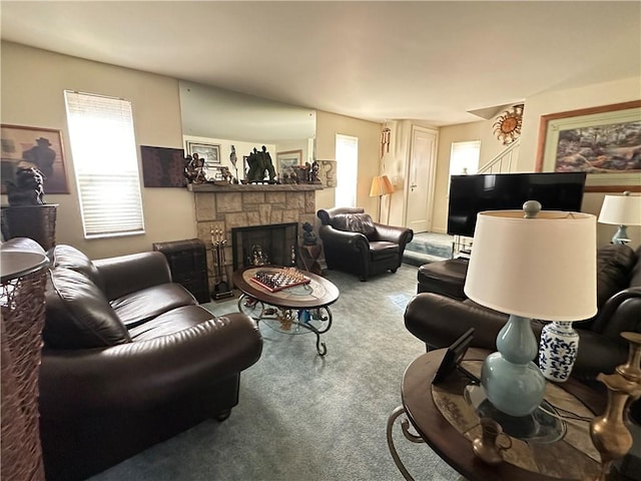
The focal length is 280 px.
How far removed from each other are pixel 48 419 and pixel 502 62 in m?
3.84

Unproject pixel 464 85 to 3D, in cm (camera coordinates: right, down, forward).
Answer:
(164, -177, 325)

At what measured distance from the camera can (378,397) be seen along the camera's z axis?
178cm

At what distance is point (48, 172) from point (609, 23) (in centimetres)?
460

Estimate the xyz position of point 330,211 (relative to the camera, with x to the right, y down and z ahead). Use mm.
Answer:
(149, -447, 4449)

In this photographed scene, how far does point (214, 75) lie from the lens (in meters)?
2.97

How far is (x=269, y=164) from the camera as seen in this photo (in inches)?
145

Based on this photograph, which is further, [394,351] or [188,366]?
[394,351]

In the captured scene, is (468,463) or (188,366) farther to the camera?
(188,366)

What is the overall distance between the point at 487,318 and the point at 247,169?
10.3ft

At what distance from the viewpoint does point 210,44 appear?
230cm

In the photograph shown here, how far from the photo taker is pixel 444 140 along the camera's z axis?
19.2 feet

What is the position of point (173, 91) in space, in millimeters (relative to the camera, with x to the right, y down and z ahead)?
(-1577, -1598, 3055)

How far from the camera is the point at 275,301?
2.09m

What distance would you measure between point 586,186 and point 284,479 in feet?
13.4

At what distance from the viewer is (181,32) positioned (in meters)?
2.11

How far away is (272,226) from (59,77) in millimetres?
2526

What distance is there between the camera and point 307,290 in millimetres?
2330

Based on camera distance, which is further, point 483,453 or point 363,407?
point 363,407

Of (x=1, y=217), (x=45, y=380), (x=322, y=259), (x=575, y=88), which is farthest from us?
(x=322, y=259)

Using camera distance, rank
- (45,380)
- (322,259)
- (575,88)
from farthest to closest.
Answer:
(322,259), (575,88), (45,380)

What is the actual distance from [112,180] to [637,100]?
526 centimetres

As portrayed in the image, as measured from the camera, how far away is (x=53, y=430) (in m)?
1.05
